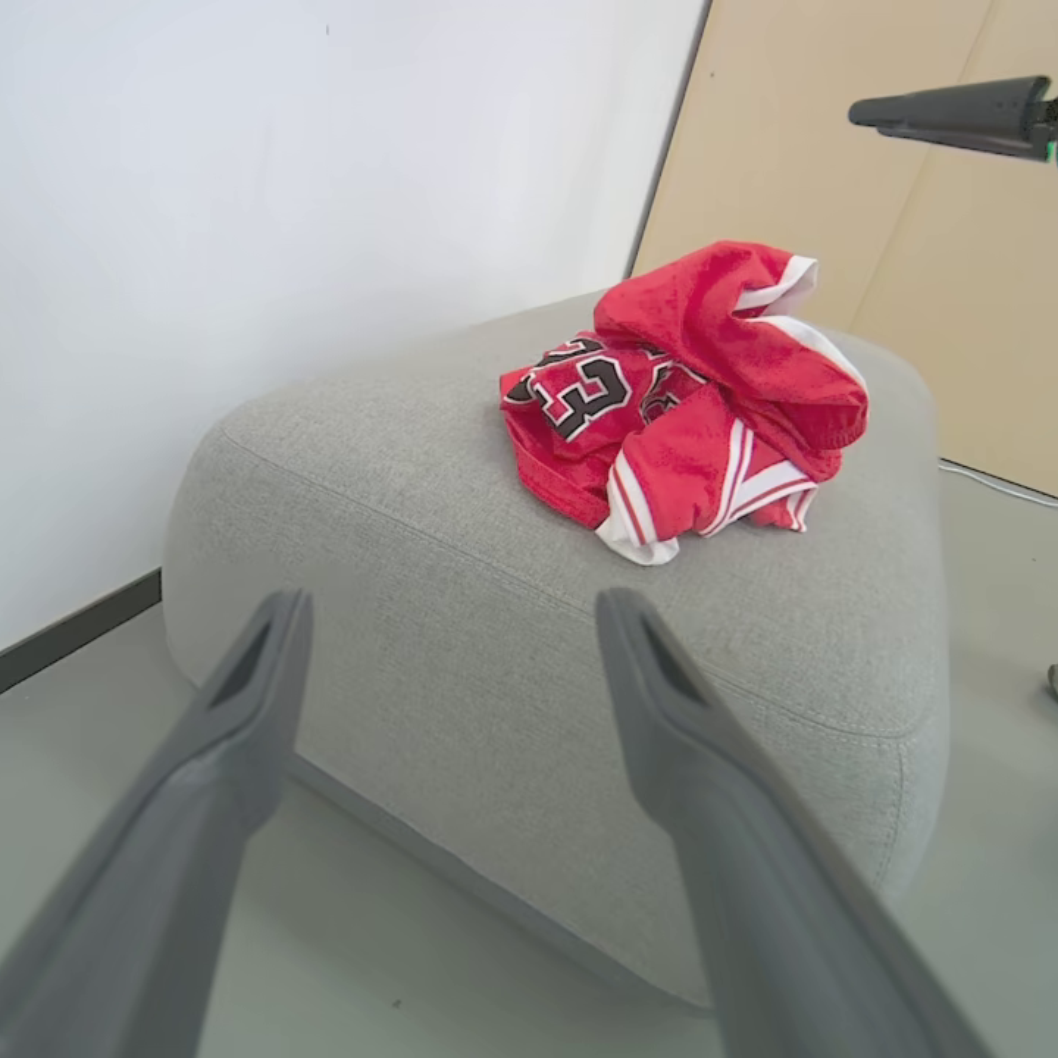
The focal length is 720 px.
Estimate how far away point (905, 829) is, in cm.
36.4
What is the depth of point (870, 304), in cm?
155.3
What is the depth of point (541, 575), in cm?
40.9
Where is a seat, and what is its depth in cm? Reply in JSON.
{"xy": [440, 588], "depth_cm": 42.3}
